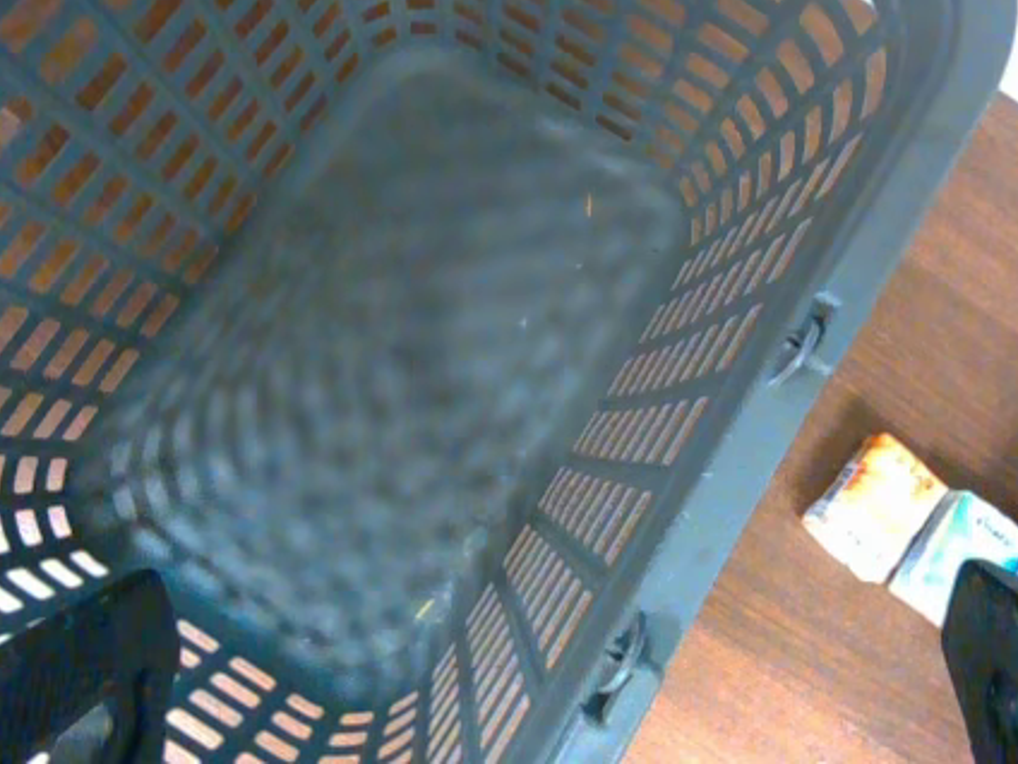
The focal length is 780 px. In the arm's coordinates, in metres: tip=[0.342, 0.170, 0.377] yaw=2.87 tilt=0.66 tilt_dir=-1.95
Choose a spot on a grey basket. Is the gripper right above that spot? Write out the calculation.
Grey basket: pixel (390, 404)
Where the gripper would land: (511, 516)
Gap right in the image ≈ -0.073 m
Gap up in the image ≈ 0.063 m
Image right, in the arm's axes = (cos(yaw), sin(yaw)) = (cos(2.87), sin(2.87)) = (-0.963, 0.268)
Image up, in the arm's axes = (-sin(yaw), cos(yaw)) = (-0.268, -0.963)
Move = gap right × image right + gap up × image up = -0.073 × (-0.963, 0.268) + 0.063 × (-0.268, -0.963) = (0.053, -0.080) m
New position = tip + move = (0.342, 0.170) + (0.053, -0.080) = (0.395, 0.090) m
Distance to move = √(0.053² + (-0.080)²) = 0.096 m
Lined up (within 0.02 m)? 0.096 ≥ 0.02, so no
